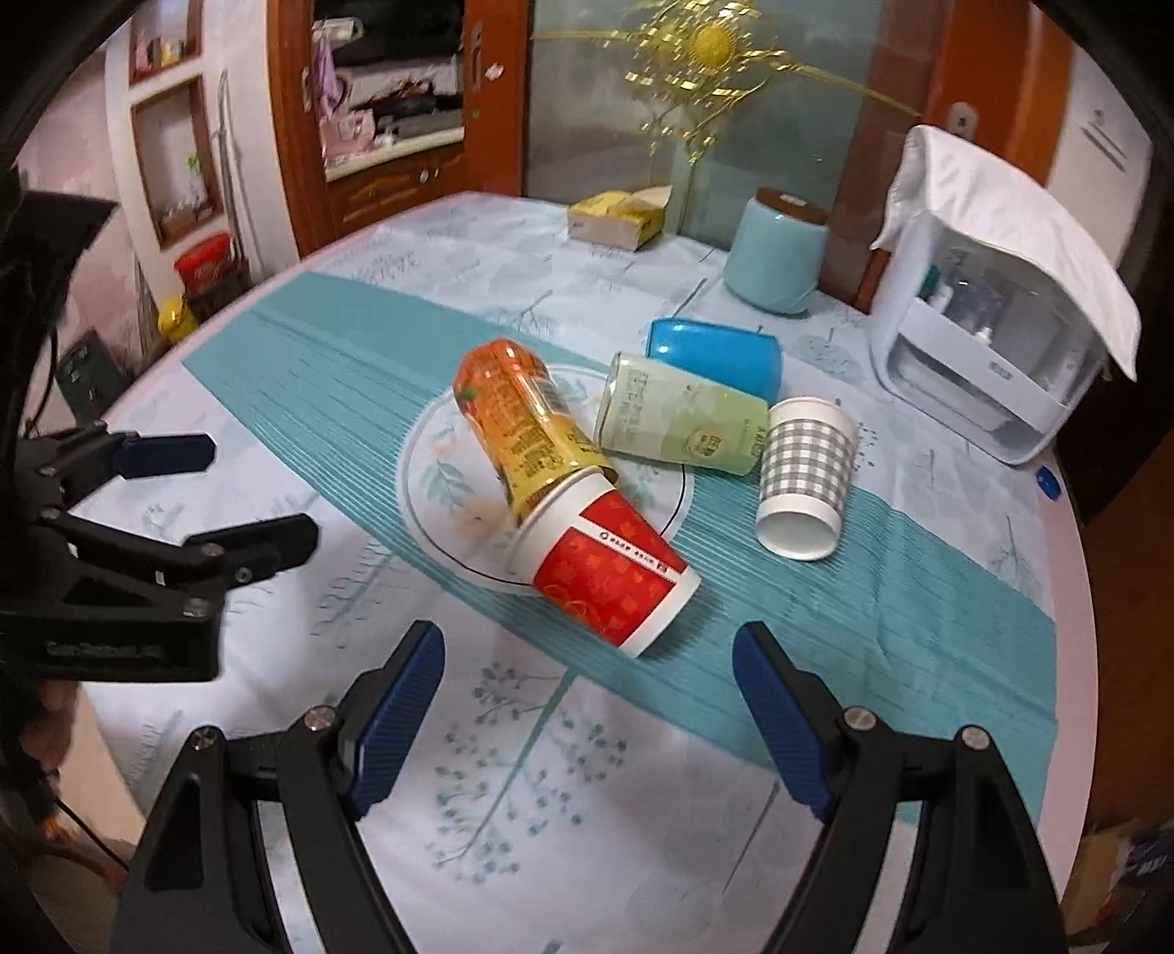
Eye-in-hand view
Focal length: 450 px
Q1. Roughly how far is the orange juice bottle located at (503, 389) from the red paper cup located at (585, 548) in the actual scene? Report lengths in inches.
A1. Best guess: 4.5 inches.

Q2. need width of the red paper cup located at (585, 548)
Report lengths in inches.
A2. That'd be about 2.2 inches.

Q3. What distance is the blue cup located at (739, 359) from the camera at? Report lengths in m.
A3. It's 0.306 meters away.

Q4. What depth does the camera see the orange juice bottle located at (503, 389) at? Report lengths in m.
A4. 0.255 meters or so.

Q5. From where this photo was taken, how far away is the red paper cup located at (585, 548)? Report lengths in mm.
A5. The camera is 198 millimeters from the red paper cup located at (585, 548).

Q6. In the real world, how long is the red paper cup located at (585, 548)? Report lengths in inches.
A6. Around 3.1 inches long.

